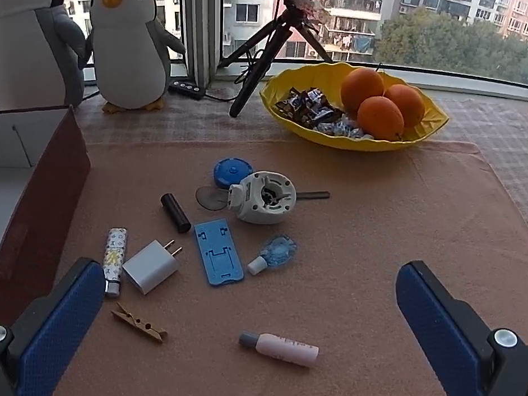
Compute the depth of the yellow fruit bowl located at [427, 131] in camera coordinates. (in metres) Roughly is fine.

0.50 metres

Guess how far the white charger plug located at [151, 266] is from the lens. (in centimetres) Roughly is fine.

32 centimetres

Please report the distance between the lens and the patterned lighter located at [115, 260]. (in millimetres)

336 millimetres

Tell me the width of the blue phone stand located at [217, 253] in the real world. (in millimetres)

38 millimetres

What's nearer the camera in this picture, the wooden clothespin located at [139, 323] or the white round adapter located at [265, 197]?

The wooden clothespin

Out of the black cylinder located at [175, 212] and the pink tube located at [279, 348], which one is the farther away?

The black cylinder

